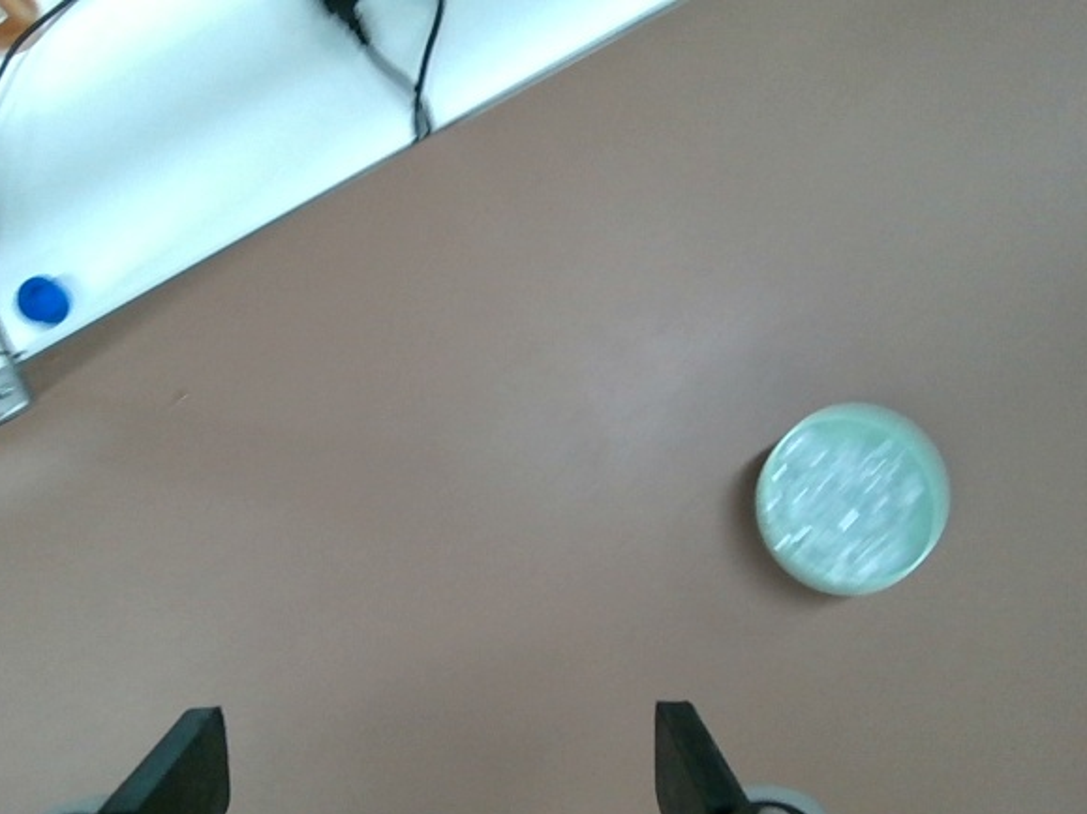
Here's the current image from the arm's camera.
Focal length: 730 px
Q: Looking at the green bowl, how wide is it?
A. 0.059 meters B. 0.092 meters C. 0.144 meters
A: C
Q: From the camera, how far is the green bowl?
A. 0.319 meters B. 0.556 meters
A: B
